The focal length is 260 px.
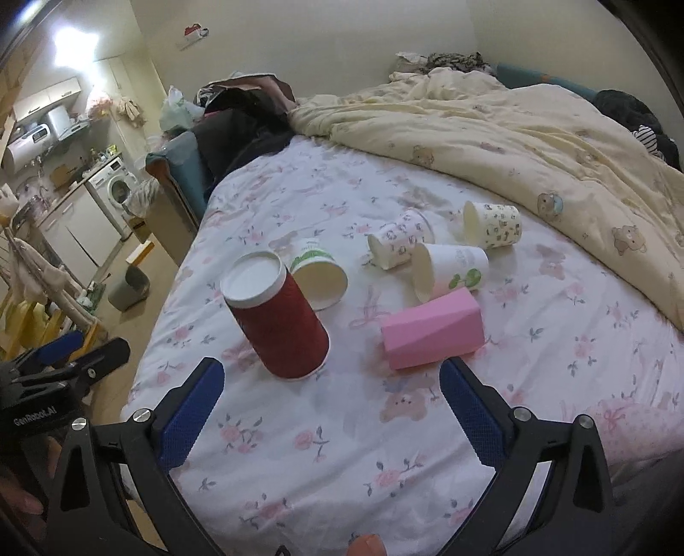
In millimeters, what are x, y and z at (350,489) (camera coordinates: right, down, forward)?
(16, 172, 172)

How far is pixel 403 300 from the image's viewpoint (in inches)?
12.39

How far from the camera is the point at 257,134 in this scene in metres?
0.987

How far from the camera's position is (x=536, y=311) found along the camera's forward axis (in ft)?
0.790

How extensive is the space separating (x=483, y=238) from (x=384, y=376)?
0.682 ft

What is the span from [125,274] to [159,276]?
24.6 centimetres

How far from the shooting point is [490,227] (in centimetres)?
28.2

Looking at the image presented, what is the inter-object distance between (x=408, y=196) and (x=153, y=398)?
20.82 inches

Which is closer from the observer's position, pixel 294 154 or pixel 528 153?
pixel 528 153

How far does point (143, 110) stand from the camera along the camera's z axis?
197.4 cm

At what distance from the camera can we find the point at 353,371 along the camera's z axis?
26.9 centimetres

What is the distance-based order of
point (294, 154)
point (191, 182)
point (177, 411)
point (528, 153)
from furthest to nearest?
point (294, 154) > point (191, 182) > point (528, 153) > point (177, 411)

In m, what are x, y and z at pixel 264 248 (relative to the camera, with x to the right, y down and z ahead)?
(-0.118, -0.064, 0.453)

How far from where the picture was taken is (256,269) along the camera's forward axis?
8.73 inches

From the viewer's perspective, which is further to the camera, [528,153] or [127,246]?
[127,246]

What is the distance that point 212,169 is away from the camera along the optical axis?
64.2cm

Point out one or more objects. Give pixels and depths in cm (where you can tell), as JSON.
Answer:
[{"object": "pink cup", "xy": [432, 327], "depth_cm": 22.5}, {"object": "green-printed cup", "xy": [319, 274], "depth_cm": 30.8}, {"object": "cream duvet", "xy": [535, 128]}, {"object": "patterned cup", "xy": [400, 240], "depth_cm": 31.9}, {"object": "white cup", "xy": [449, 267], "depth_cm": 26.4}, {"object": "bear-print cup", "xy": [494, 225], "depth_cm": 28.1}]

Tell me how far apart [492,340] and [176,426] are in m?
0.288
